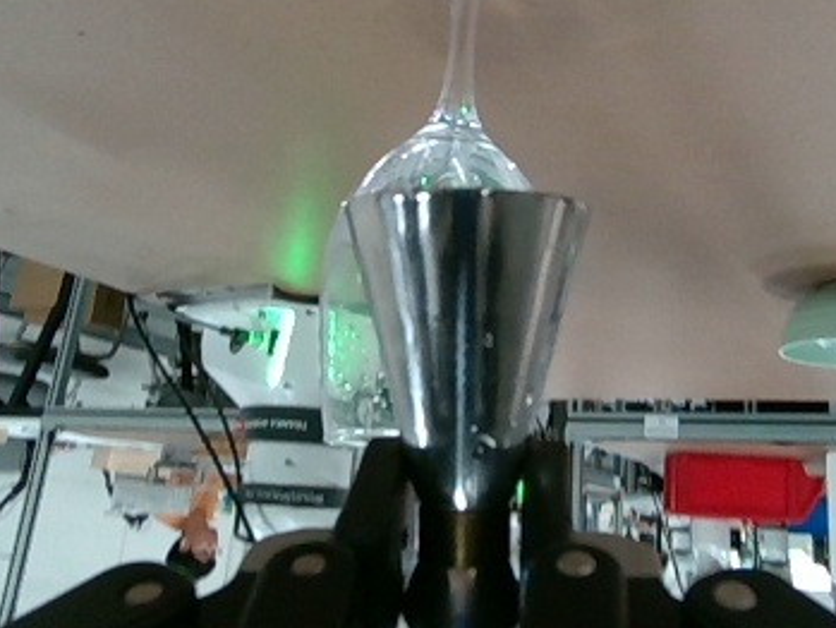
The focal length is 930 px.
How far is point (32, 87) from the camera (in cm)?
52.2
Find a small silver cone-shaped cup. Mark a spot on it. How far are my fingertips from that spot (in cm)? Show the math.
Where the fingertips would meet: at (464, 529), depth ~ 16.4 cm
Small silver cone-shaped cup: at (463, 264), depth ~ 13.7 cm
Ahead = object depth - fingertip depth = 13.7 - 16.4 = -2.7 cm
Right of the fingertips ~ 0.2 cm
Down from the fingertips ~ -4.9 cm
Total distance = sqrt(ahead**2 + right**2 + down**2) = sqrt((-2.7)**2 + 0.2**2 + (-4.9)**2) = 5.6 cm
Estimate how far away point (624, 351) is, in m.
1.165
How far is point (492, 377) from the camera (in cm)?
14.0
